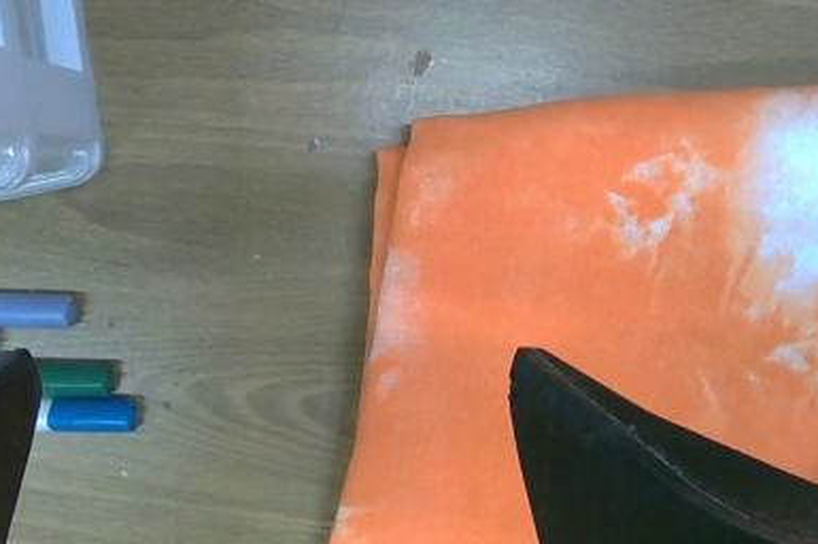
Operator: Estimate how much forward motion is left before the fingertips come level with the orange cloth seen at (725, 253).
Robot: about 8.3 cm
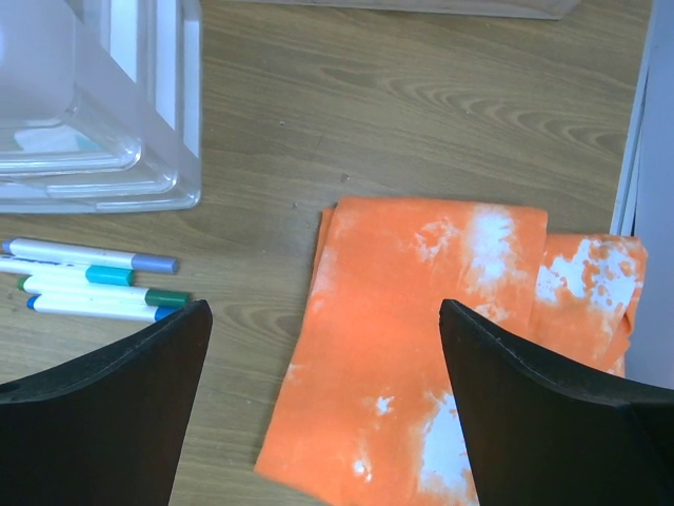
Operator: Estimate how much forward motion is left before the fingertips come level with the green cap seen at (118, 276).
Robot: about 10.7 cm
